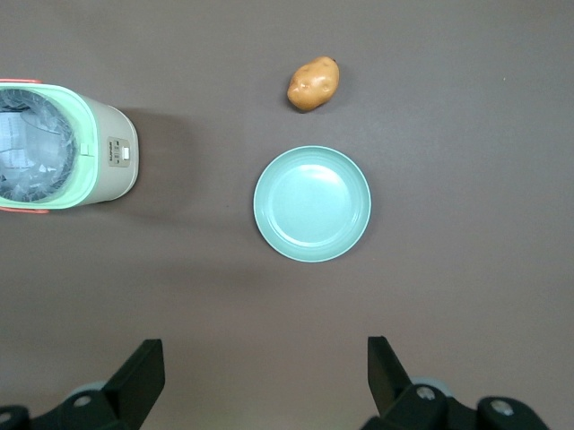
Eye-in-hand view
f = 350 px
Input: If sunlight bounced off a mirror at the potato located at (313, 82) and landed on the cooker located at (91, 148), which way in the frame would the reflected light travel, right or left?
a: right
b: left
Output: b: left
Input: After rotating the photo 90 degrees counterclockwise, is the cooker located at (91, 148) higher or lower than the potato located at (313, 82)?
a: lower
b: higher
Output: a: lower
Input: Two boxes are each made to snugly fit one item, the potato located at (313, 82) or the pale-green plate located at (313, 202). Which box is made for the pale-green plate located at (313, 202), the smaller box or the bigger box?
a: the bigger box
b: the smaller box
Output: a: the bigger box
Input: With only a small cloth at hand, which would be harder to cover completely, the pale-green plate located at (313, 202) or the potato located at (313, 82)?
a: the pale-green plate
b: the potato
Output: a: the pale-green plate
